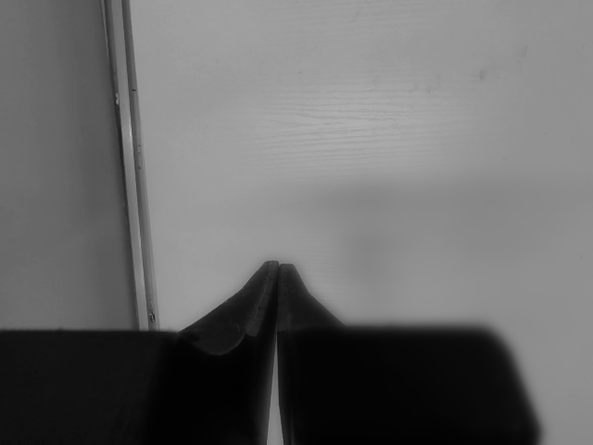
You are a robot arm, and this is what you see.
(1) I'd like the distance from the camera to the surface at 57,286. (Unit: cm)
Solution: 29.9 cm.
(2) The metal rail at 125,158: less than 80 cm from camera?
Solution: Yes.
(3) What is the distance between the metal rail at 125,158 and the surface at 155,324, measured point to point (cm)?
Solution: 16.3 cm.
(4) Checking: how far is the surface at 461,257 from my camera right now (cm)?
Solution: 28.2 cm.
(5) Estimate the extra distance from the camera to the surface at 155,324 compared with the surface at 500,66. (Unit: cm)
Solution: 10.1 cm.
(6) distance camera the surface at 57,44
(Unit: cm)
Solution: 28.8 cm.
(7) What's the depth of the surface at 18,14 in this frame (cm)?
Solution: 26.3 cm.
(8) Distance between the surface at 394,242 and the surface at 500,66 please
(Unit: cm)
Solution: 14.8 cm.
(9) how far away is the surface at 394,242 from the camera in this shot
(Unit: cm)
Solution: 29.0 cm.
